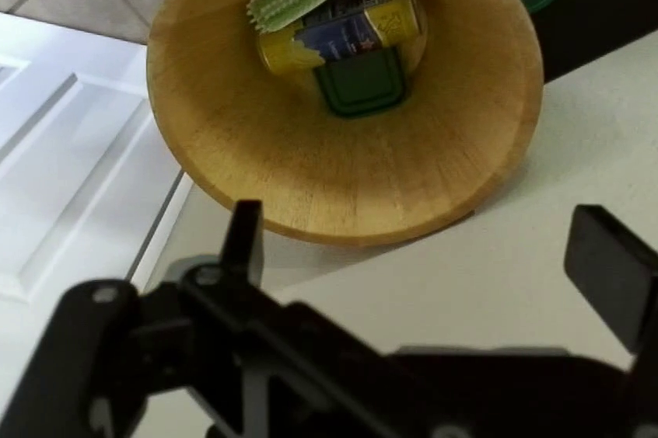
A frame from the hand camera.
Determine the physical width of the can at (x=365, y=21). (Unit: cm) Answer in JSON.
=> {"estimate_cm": 5.3}
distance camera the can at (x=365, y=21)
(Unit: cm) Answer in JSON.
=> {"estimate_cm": 49.6}
